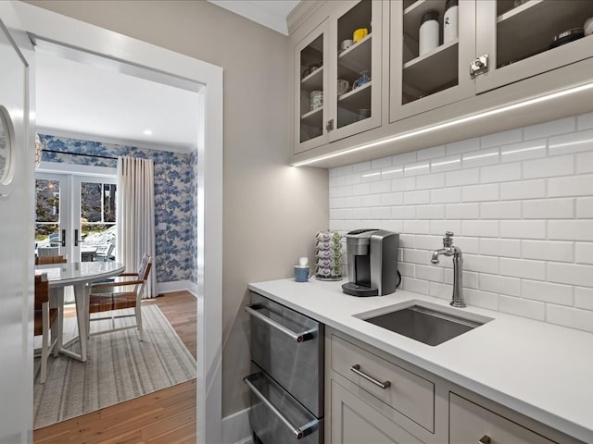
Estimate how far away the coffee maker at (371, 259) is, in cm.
142.8
